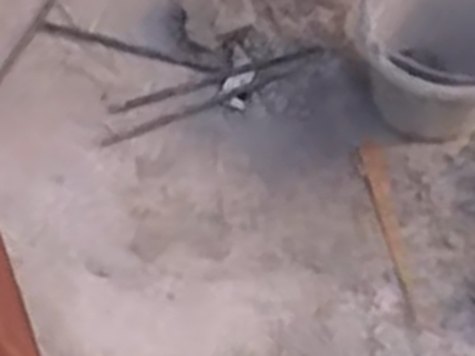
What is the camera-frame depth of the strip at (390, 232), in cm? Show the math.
Edges: (371, 141), (413, 325)
Real size across the view ≈ 27.0 cm
Size in pixels = sqrt((413 - 371)^2 + (325 - 141)^2) = 189 px
Focal length ≈ 1150 px
Distance = focal length * real size / size in pixels = 1150 * 27.0 / 189 = 164.3 cm
